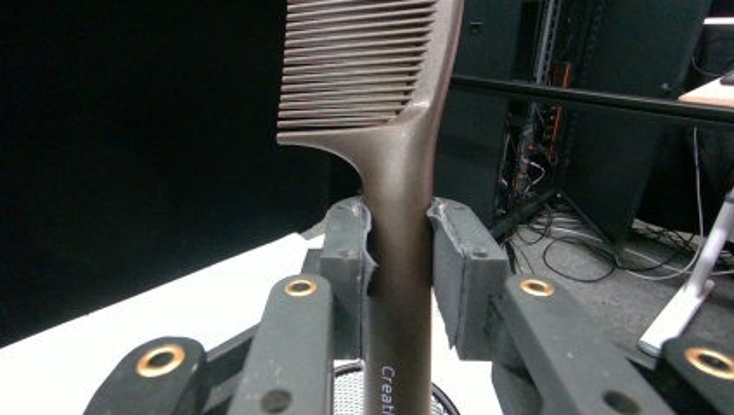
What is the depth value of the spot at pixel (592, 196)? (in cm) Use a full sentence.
The distance between the lens and the spot at pixel (592, 196) is 152.9 cm.
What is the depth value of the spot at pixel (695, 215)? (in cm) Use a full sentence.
The distance between the lens and the spot at pixel (695, 215) is 138.7 cm.
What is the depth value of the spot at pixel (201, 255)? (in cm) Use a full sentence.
The distance between the lens and the spot at pixel (201, 255) is 60.1 cm.
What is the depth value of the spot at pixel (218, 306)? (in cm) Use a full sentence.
The distance between the lens and the spot at pixel (218, 306) is 38.9 cm.
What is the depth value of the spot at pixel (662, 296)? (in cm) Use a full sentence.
The distance between the lens and the spot at pixel (662, 296) is 129.0 cm.
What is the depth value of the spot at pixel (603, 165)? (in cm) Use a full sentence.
The distance between the lens and the spot at pixel (603, 165) is 145.8 cm.
